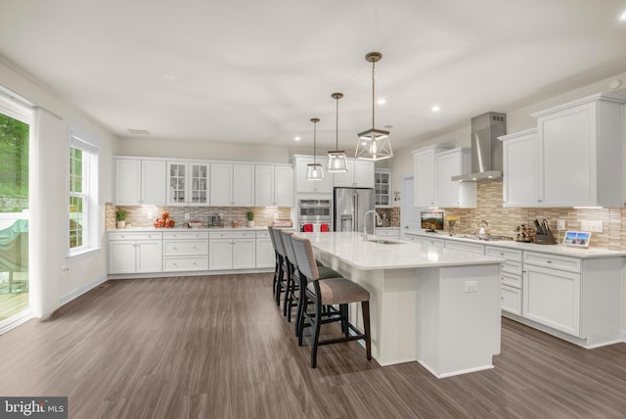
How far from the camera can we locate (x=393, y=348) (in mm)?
2596

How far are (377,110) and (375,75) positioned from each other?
46.4 inches

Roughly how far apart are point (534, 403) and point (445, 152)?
4.00m

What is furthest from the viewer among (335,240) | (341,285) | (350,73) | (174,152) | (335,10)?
(174,152)

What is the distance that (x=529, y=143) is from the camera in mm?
3787

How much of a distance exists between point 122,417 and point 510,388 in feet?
8.70

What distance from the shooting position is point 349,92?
12.2ft

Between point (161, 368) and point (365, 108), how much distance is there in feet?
12.5

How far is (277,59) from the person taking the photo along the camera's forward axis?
2889 mm

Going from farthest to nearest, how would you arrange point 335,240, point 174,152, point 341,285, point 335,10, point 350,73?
point 174,152 → point 335,240 → point 350,73 → point 341,285 → point 335,10

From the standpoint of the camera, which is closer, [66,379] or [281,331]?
[66,379]

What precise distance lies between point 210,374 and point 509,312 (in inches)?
136

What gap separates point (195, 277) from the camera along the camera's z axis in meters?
5.92

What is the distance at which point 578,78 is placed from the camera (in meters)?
3.30

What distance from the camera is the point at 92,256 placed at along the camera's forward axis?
16.4 ft

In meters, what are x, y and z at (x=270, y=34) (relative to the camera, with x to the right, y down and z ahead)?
(-0.34, -1.41, 2.49)

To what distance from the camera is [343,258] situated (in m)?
2.50

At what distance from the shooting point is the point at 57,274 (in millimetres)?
3916

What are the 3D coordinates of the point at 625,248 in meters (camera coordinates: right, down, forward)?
(3.18, 0.39, 3.13)

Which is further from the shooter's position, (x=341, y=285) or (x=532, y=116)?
(x=532, y=116)

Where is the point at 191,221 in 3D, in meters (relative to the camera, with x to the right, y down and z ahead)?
(-2.55, 0.26, 6.45)

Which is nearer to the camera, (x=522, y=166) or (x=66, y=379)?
(x=66, y=379)

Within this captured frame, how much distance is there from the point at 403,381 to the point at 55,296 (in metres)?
4.21
